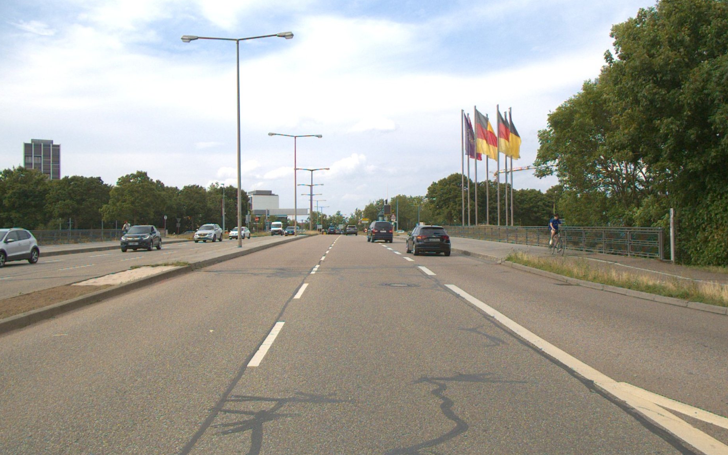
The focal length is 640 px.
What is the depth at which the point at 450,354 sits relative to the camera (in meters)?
7.55

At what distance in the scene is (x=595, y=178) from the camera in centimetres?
2825

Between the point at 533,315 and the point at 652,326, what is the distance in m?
1.89

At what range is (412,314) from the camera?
1059cm

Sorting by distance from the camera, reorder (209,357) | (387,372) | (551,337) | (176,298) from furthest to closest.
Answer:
(176,298) > (551,337) > (209,357) > (387,372)

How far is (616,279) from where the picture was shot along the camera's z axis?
16042 mm

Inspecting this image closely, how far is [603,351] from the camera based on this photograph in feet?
25.7

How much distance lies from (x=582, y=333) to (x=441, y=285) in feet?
21.7

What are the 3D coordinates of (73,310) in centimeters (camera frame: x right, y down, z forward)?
(-480, 130, 1053)

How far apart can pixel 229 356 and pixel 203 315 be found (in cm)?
322

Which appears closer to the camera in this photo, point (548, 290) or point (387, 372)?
point (387, 372)

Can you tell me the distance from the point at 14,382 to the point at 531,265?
17.4m

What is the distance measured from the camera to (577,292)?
14623mm

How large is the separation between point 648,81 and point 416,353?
14.0 metres

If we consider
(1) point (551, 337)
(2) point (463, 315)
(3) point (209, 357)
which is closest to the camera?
(3) point (209, 357)

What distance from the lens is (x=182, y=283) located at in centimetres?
1508

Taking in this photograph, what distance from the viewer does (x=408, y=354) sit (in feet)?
24.4

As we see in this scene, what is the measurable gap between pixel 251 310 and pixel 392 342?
11.6 feet

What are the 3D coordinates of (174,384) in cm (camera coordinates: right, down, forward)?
(-181, 142, 606)

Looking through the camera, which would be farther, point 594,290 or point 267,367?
point 594,290

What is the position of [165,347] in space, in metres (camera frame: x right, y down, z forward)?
(-2.41, 1.39, 7.73)

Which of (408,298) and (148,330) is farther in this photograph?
(408,298)

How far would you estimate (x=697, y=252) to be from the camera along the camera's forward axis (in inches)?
795
